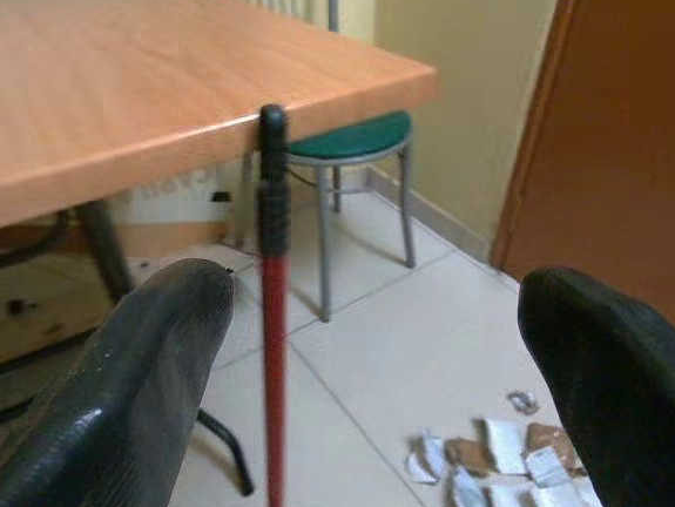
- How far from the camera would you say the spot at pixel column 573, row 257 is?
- 105.9 centimeters
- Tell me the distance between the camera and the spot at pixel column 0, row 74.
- 34.9 centimeters
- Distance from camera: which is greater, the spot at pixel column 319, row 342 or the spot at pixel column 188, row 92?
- The spot at pixel column 319, row 342
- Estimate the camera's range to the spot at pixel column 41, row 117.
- 28.8 centimeters
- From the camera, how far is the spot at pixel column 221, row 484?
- 82.3 centimeters
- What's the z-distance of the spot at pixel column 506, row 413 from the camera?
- 93.1 centimeters
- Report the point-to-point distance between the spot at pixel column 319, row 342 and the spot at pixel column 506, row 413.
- 41.2 centimeters
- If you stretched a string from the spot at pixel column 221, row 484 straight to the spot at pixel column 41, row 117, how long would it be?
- 72.4 centimeters
